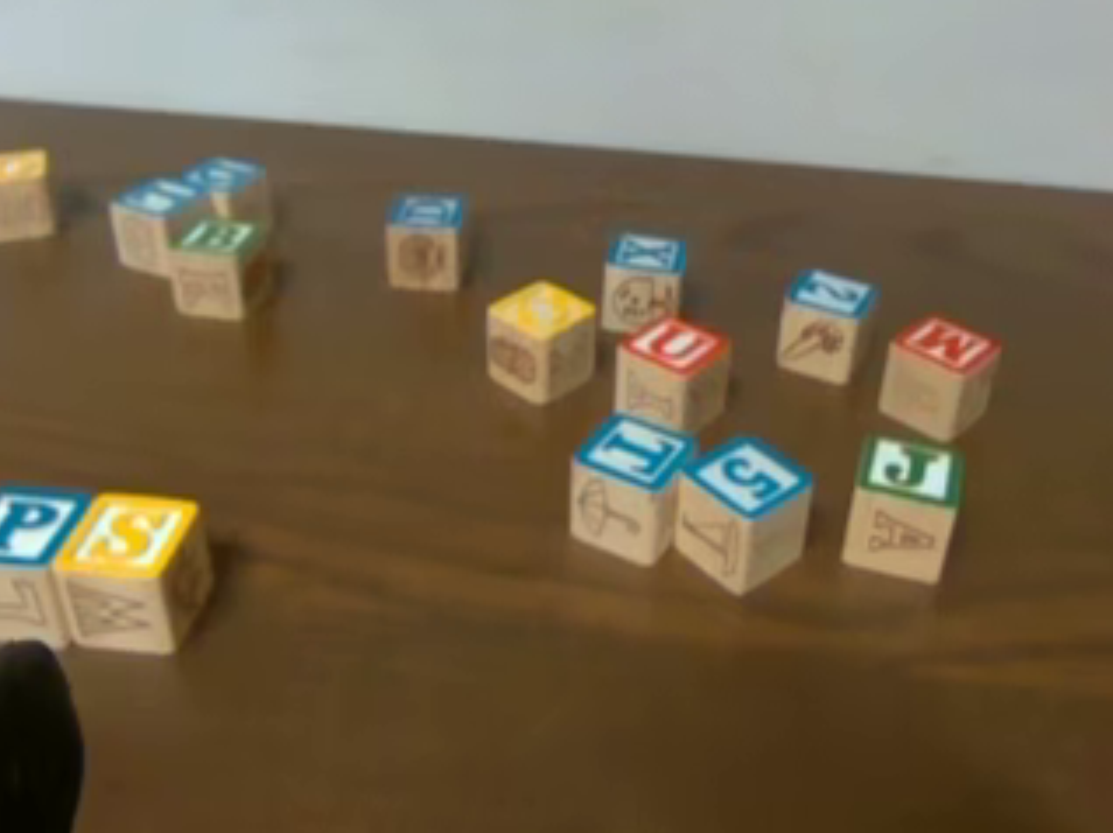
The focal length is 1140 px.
1. A sideways reach starts at the green block at pixel (915, 470) and ends at the yellow-topped cube at pixel (540, 316). Which image direction is that, right or left?
[a] left [b] right
a
2. If you nudge a selection box from the green block at pixel (915, 470) to the yellow-topped cube at pixel (540, 316) on this image using arrow keys, do you press left or right?
[a] right [b] left
b
3. Which of the green block at pixel (915, 470) or the yellow-topped cube at pixel (540, 316) leaves more empty space between itself and the top of the image?
[a] the green block [b] the yellow-topped cube
a
